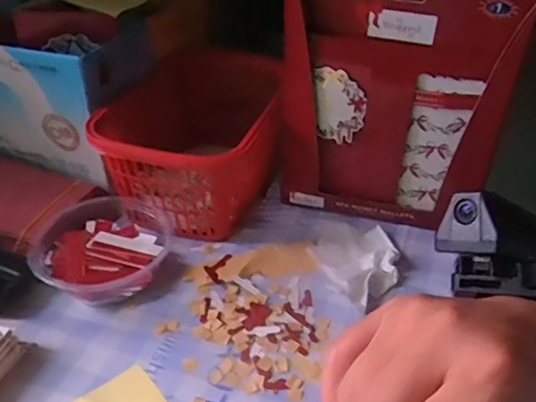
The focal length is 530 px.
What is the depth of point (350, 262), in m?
0.484
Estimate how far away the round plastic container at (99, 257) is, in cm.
47.2
